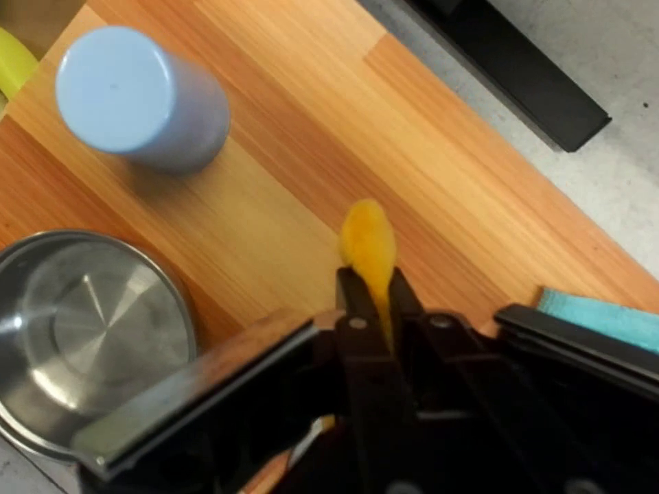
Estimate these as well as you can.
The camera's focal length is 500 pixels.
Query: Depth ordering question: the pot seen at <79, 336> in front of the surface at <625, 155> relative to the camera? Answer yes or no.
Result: Yes.
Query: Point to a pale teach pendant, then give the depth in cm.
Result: Not visible.
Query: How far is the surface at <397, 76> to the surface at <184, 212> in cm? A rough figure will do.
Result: 11 cm.
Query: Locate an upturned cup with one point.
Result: <139, 99>
